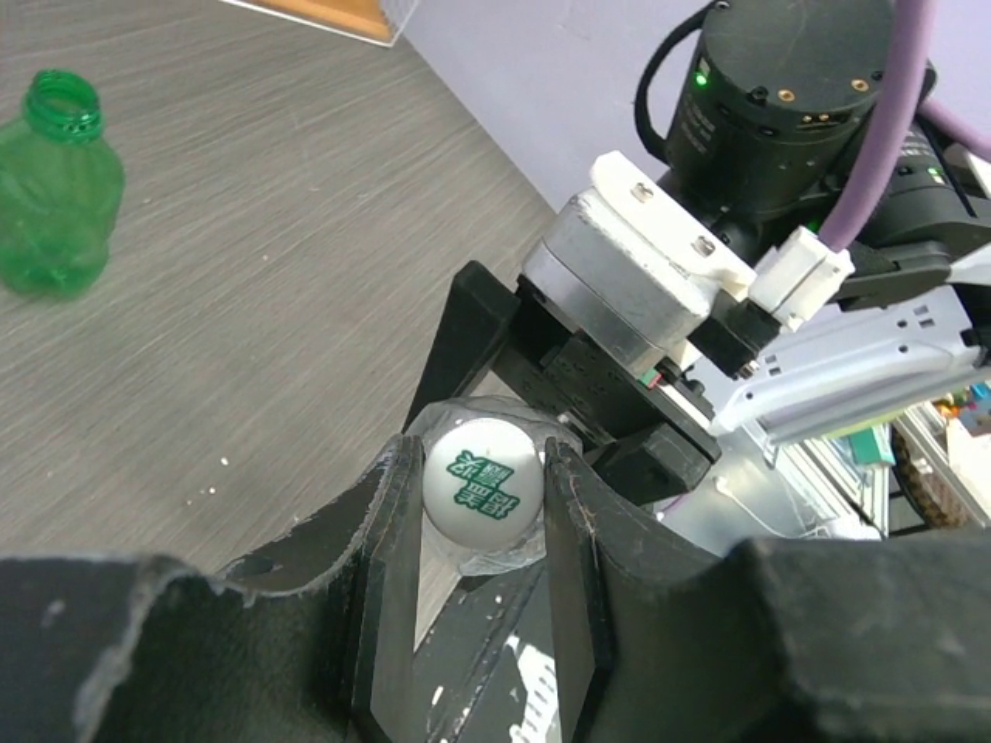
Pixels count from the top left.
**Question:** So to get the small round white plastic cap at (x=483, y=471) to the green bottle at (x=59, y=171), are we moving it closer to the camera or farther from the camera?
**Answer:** farther

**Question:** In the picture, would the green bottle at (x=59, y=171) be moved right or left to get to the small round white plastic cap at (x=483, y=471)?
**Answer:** right

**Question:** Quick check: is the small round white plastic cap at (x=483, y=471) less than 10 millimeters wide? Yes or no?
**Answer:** no

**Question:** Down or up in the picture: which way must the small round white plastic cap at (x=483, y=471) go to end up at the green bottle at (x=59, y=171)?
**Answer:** up

